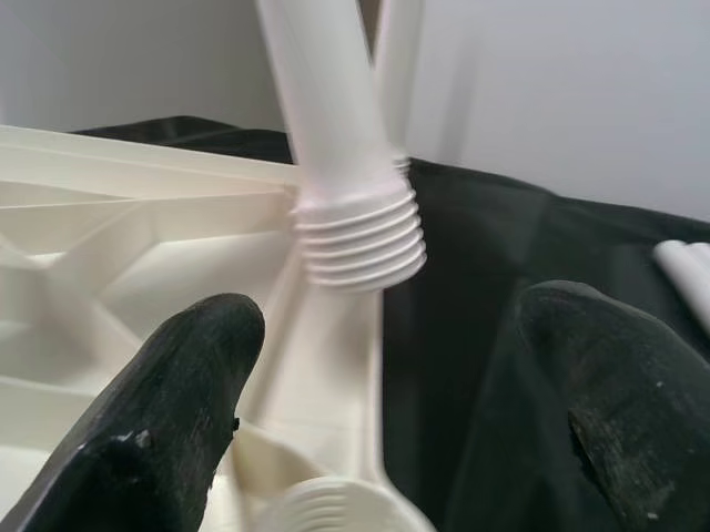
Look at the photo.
From the camera, how far is the spot at pixel column 592, row 376? Report lengths in cm. Use a full sentence.
Relative to the camera, the spot at pixel column 592, row 376 sits at a depth of 7.3cm.
Is the spot at pixel column 627, row 360 more distant from the camera than 10cm? (yes/no)
No.
Camera-to-spot at pixel column 195, row 477 range? Report lengths in cm. Use a full sentence.
By my estimate, the spot at pixel column 195, row 477 is 6.5cm from the camera.
Which lies at a shorter distance from the camera: the spot at pixel column 570, row 194 or the spot at pixel column 226, row 355? Use a full sentence.
In this photo, of the spot at pixel column 570, row 194 and the spot at pixel column 226, row 355, the one closer to the camera is the spot at pixel column 226, row 355.
Measure the straight-line distance from the spot at pixel column 195, row 477 to the spot at pixel column 592, row 376. Report lengths in cm. Use a full sentence.
The spot at pixel column 195, row 477 and the spot at pixel column 592, row 376 sit about 6.4cm from each other.
Estimate depth: the spot at pixel column 601, row 308. Report lengths in cm. Use a full sentence.
Measured from the camera, the spot at pixel column 601, row 308 is 7.9cm away.
What distance is there between the spot at pixel column 627, row 360 and the spot at pixel column 226, row 355? Report lengths in cm. Use a full sentence.
The real-world distance between the spot at pixel column 627, row 360 and the spot at pixel column 226, row 355 is approximately 6.6cm.
